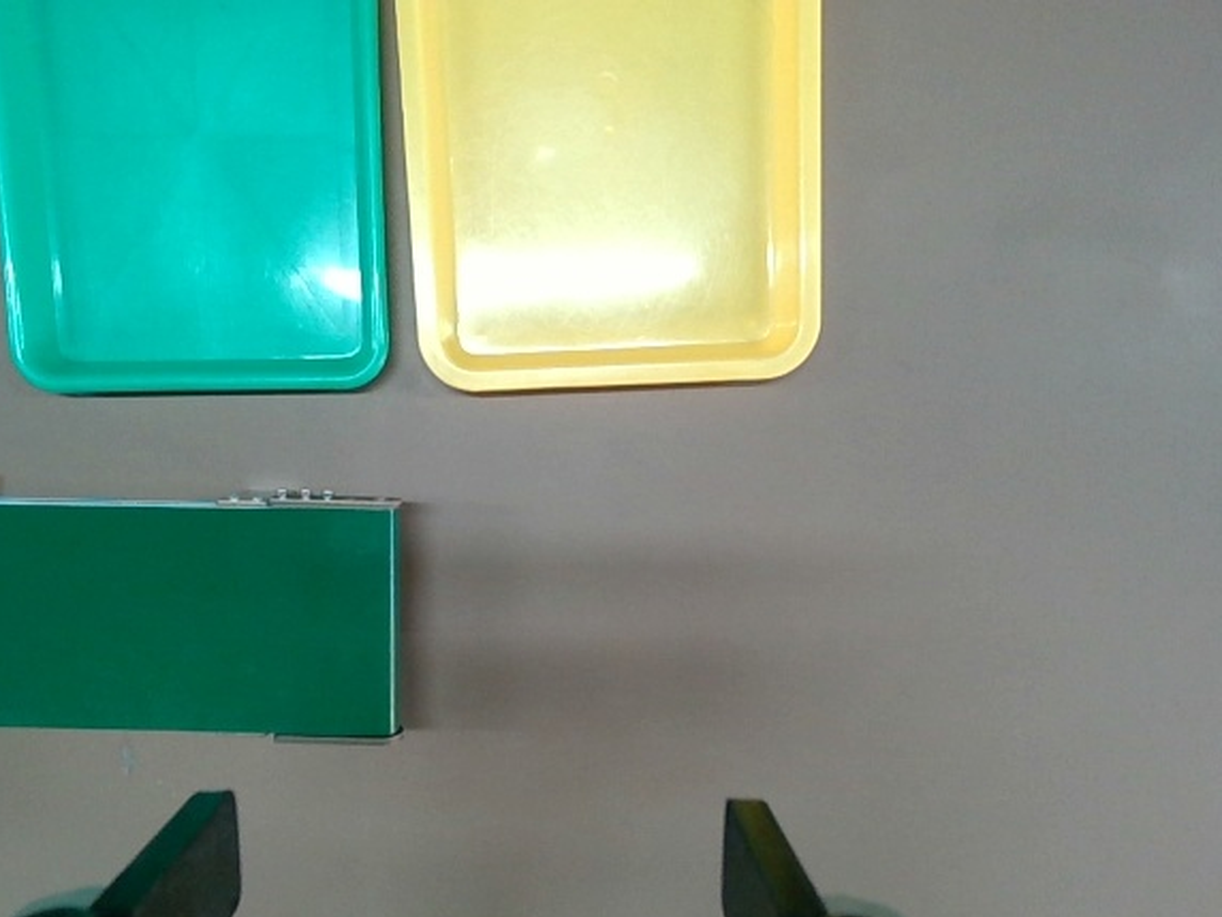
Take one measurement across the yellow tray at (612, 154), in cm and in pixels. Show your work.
Real size ~ 26.7 cm
Opposite edges: (411, 195), (819, 195)
Apparent size = 819 - 411 = 408 px
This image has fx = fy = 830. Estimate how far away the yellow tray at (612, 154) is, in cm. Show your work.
Distance from the camera = focal length * real size / apparent size = 830 * 26.7 / 408 = 54.3 cm
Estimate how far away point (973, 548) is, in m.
0.59
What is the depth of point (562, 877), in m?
0.62
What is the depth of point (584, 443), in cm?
57.7
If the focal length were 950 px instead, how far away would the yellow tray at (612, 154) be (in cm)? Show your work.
Distance from the camera = focal length * real size / apparent size = 950 * 26.7 / 408 = 62.2 cm
